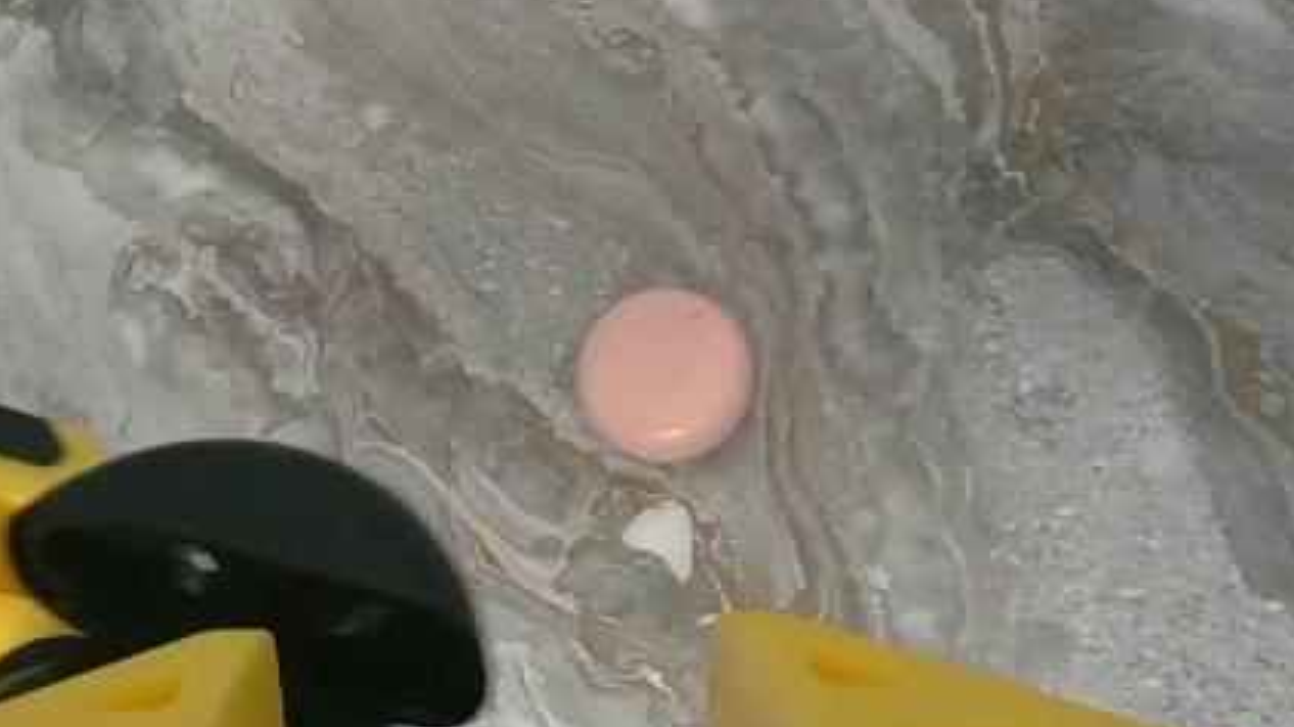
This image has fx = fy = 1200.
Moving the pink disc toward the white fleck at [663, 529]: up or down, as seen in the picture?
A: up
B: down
B: down

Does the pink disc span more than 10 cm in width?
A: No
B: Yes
A: No

